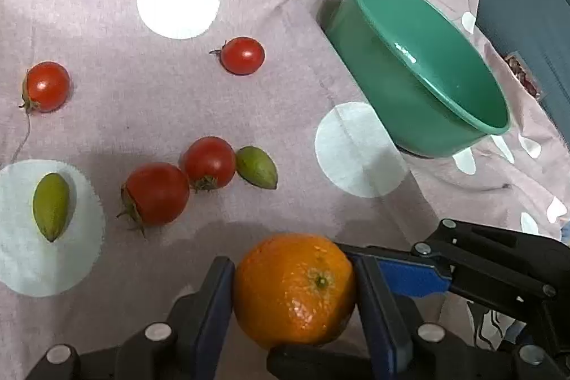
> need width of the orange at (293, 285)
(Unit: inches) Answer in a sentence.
The span of the orange at (293, 285) from edge to edge is 1.6 inches.
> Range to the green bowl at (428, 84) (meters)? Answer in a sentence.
The green bowl at (428, 84) has a depth from the camera of 0.221 meters.
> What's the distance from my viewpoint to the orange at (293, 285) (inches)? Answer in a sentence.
The orange at (293, 285) has a depth from the camera of 3.9 inches.
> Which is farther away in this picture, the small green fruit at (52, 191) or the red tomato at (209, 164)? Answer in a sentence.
Ranking the small green fruit at (52, 191) and the red tomato at (209, 164) by depth, the farther comes out as the red tomato.
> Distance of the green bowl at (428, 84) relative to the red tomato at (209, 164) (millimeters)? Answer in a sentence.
From the red tomato at (209, 164) to the green bowl at (428, 84) it is 155 millimeters.
